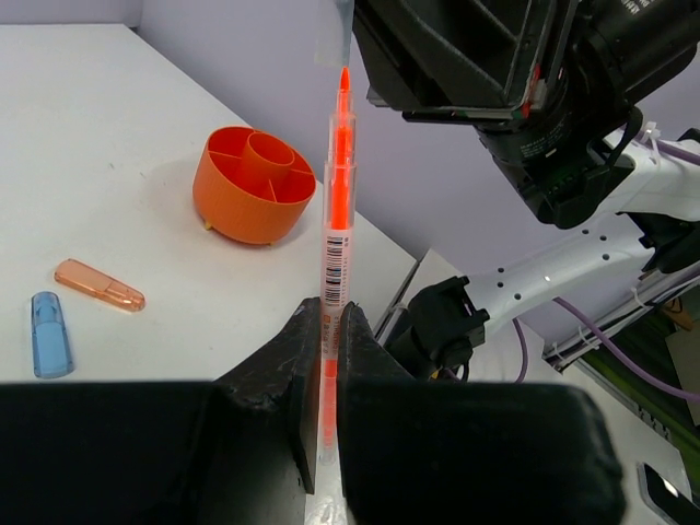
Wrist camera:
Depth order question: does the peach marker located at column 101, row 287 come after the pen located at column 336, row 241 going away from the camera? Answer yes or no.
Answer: yes
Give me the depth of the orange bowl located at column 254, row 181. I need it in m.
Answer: It's about 0.533 m away.
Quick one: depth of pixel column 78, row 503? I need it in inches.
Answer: Around 1.1 in.
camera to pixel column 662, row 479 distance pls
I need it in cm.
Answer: The depth is 70.8 cm.
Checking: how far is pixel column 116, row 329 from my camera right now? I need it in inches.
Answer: Close to 16.3 in.
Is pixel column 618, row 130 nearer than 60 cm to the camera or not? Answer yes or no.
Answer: yes
